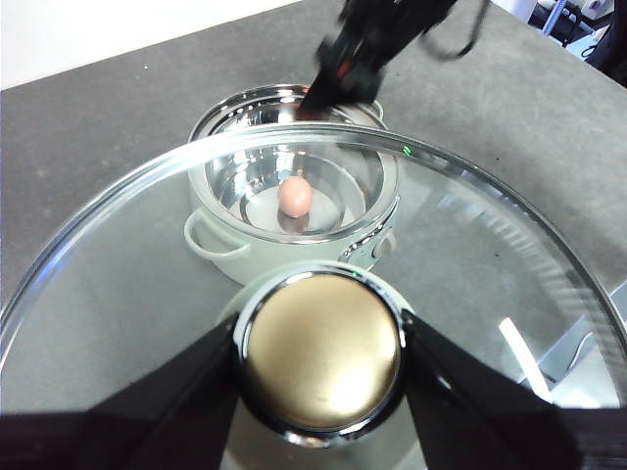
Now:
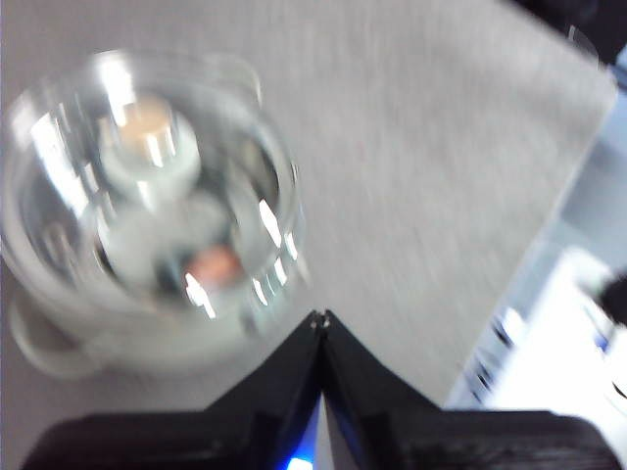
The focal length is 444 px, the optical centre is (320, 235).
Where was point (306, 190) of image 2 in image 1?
[404, 203]
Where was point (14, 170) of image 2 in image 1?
[204, 136]
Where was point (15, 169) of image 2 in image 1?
[205, 135]
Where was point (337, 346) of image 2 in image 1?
on the gripper
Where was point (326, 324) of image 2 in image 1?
on the gripper
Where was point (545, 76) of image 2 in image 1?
out of view
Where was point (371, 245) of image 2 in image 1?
[455, 256]
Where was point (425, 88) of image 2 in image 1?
[527, 139]
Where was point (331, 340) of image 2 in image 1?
on the gripper
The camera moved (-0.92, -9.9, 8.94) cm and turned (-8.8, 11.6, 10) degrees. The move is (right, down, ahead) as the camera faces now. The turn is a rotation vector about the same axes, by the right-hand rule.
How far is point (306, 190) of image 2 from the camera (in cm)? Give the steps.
In image 1: (404, 203)
Lens distortion: small
Without the rotation = (404, 203) rotated by (8.8, -11.6, -10) degrees = (301, 128)
Disparity in y = 128 - 190 = -62 px
Pixels from centre = 128 - 235 = -107 px
Depth = (focal length · move down - pixels from centre · move ahead) / disparity = (444 · (-9.9) - (-107) · 8.94) / (-62) = (-4395.6 - (-956.58)) / (-62) = -3439.02 / (-62) = 55.5 cm
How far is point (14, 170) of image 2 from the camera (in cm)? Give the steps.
In image 1: (204, 136)
Lens distortion: small
Without the rotation = (204, 136) rotated by (8.8, -11.6, -10) degrees = (69, 83)
Disparity in y = 83 - 170 = -87 px
Pixels from centre = 83 - 235 = -152 px
Depth = (focal length · move down - pixels from centre · move ahead) / disparity = (444 · (-9.9) - (-152) · 8.94) / (-87) = (-4395.6 - (-1358.88)) / (-87) = -3036.72 / (-87) = 34.9 cm
